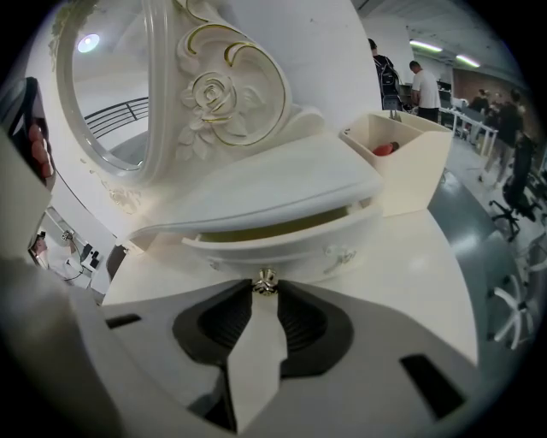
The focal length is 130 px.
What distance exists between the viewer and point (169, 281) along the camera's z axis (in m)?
0.209

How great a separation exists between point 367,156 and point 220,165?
21.0 cm

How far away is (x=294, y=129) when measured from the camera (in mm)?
157

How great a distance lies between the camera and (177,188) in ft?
0.821

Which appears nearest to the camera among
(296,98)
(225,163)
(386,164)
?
(386,164)

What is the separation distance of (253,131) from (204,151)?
92 millimetres

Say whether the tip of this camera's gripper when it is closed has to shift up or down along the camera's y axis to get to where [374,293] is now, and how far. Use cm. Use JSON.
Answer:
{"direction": "down", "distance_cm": 2.2}

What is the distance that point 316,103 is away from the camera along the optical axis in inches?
5.36

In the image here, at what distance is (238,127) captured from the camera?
0.158m

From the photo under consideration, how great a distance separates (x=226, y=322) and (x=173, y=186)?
0.968ft

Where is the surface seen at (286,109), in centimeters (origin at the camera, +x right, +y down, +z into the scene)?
(2.1, -14.1, 13.9)

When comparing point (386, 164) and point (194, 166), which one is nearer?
point (386, 164)

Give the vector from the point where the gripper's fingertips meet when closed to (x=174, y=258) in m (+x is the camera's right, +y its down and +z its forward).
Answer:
(-0.210, 0.039, 0.140)

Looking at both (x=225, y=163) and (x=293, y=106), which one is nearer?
(x=293, y=106)

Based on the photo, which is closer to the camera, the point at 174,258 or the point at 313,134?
the point at 313,134

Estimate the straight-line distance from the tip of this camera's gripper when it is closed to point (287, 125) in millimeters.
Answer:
188

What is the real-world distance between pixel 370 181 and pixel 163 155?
0.999ft

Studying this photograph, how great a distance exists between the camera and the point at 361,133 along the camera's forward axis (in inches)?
6.29

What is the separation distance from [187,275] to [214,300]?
18.5 cm

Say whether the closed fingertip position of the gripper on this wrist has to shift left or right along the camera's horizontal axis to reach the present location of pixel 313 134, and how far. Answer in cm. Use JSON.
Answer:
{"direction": "right", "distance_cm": 6.7}

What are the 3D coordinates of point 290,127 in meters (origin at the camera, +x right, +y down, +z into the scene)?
(0.027, -0.125, 0.155)

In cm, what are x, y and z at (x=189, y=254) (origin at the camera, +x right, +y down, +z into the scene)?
(-16.7, 7.5, 23.6)

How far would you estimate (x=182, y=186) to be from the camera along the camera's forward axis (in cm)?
24.7

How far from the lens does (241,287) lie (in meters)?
0.091

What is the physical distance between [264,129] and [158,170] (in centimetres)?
23.6

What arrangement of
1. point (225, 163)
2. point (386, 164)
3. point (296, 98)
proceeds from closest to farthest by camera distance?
point (386, 164) → point (296, 98) → point (225, 163)

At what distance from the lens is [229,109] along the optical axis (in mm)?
135
